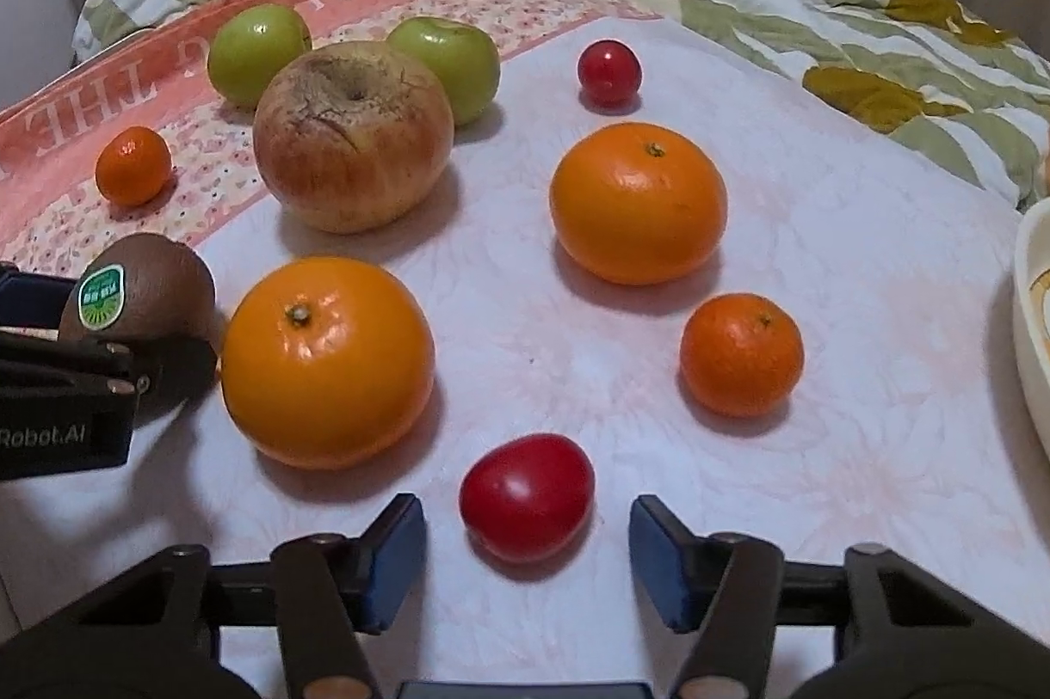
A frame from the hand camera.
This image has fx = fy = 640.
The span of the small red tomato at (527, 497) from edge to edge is 0.03 m.
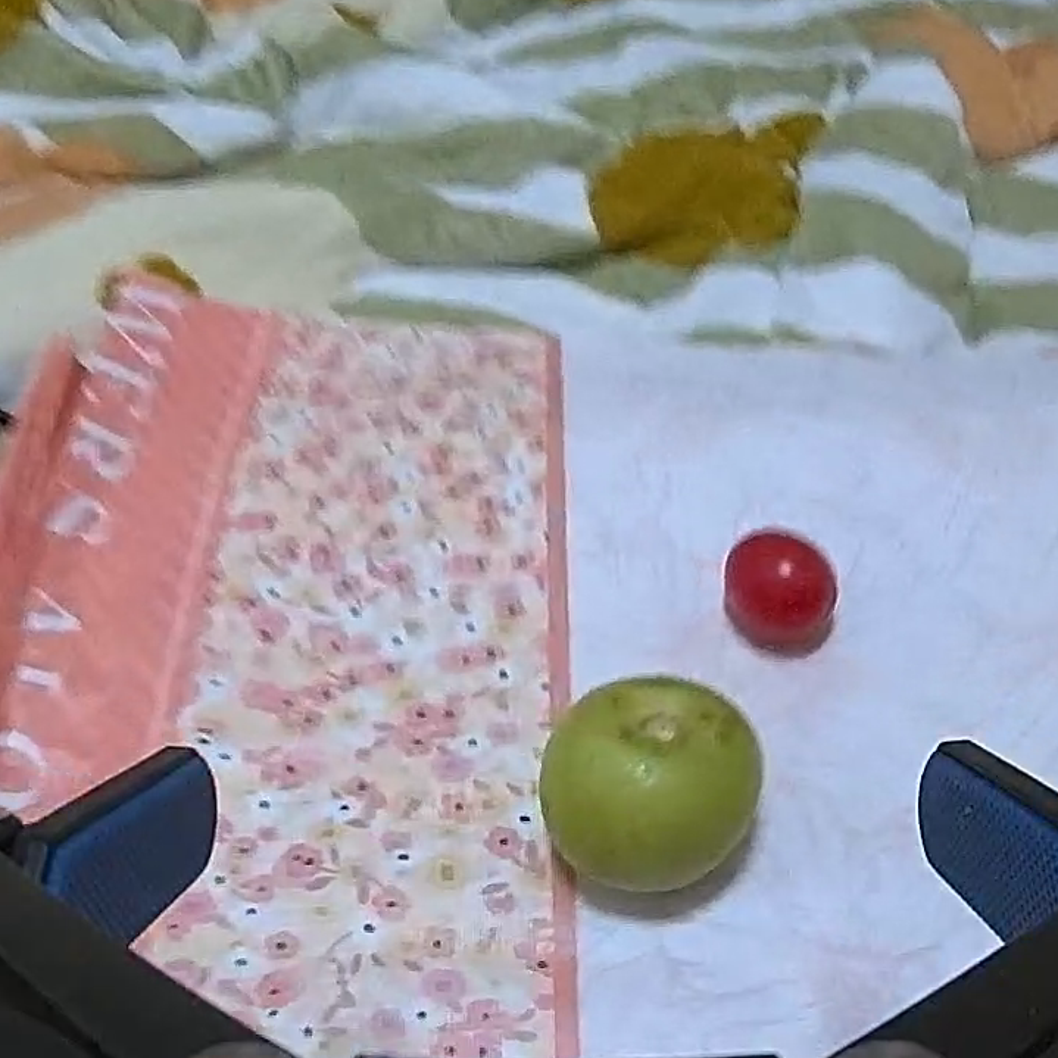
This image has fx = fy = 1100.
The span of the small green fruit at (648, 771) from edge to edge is 0.05 m.
